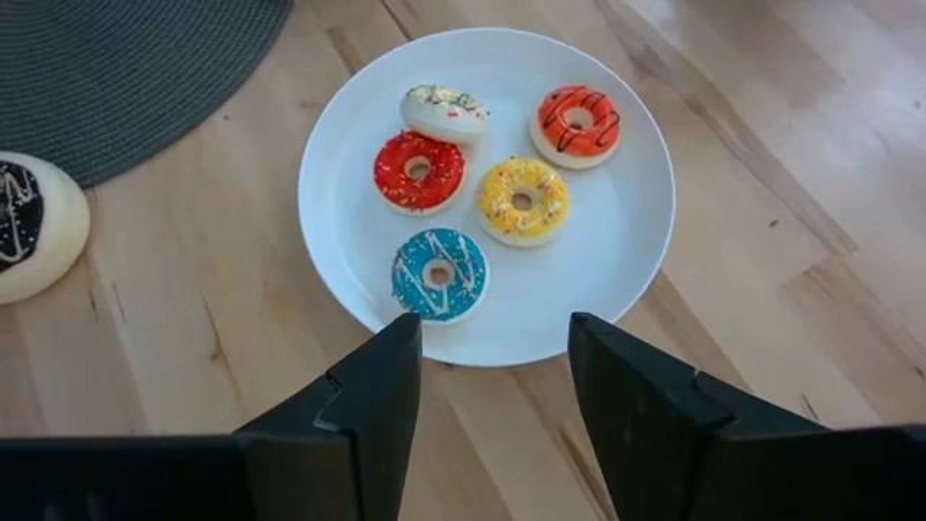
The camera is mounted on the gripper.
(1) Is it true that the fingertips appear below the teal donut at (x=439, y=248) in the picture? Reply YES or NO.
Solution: YES
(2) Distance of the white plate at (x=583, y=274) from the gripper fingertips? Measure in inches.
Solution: 5.9 in
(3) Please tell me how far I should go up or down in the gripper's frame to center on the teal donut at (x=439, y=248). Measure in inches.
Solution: 0.9 in down
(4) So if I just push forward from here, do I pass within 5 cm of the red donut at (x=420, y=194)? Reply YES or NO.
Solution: YES
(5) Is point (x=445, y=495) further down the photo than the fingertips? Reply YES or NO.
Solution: YES
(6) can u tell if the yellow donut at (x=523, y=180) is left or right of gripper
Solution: right
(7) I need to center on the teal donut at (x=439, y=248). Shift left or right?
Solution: left
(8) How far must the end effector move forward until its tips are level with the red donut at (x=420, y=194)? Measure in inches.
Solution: 5.8 in
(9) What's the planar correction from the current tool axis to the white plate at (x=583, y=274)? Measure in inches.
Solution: 2.1 in right; 1.5 in down
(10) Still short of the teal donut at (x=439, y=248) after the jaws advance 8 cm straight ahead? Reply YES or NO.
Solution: YES
